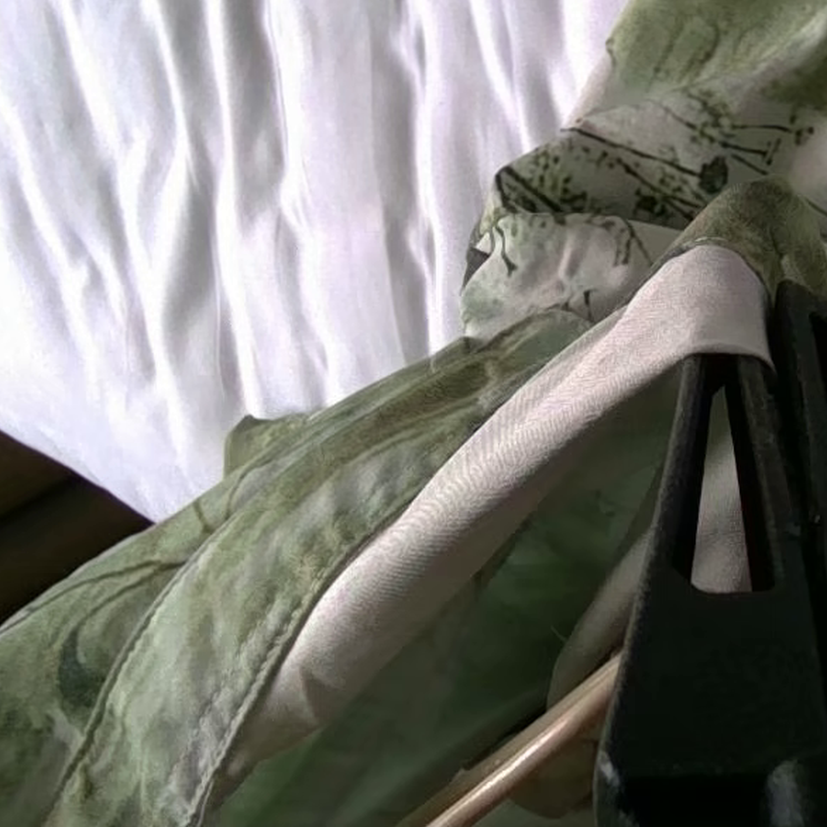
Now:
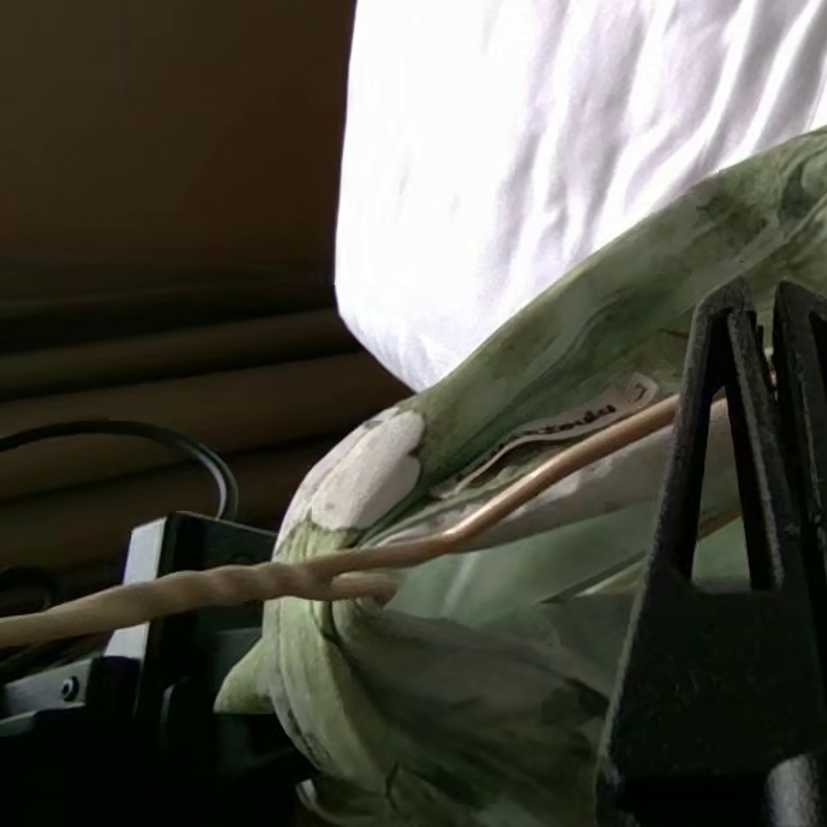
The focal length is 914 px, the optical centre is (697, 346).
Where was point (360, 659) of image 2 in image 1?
out of view
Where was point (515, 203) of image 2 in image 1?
[38, 265]
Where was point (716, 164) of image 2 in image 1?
[205, 182]
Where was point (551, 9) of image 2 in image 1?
out of view
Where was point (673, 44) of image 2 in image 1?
[91, 28]
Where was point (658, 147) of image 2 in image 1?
[139, 169]
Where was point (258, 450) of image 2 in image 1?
[42, 501]
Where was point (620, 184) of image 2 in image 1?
[125, 221]
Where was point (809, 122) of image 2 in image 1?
[272, 111]
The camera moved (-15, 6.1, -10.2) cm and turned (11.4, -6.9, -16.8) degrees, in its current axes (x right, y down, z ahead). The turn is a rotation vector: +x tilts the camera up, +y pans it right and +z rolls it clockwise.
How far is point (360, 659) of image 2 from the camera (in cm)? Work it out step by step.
Match in image 1: out of view, so can't triangulate
Depth by eye ≈ 18.6 cm
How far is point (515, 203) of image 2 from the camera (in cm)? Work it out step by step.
Match in image 1: (38, 265)
Lens distortion: small
With the camera's turn undone = (38, 265) rotated by (-11.4, 6.9, 16.8) degrees = (221, 288)
Disparity in x = 221 − 515 = -294 px
Pixels from centre = 221 − 697 = -476 px
Depth = (focal length × move right − pixels from centre × move ahead) ÷ disparity = (914 × (-15) − (-476) × (-10.2)) ÷ (-294) = (-13710 − 4855.2) ÷ (-294) = -18565.2 ÷ (-294) = 63.1 cm
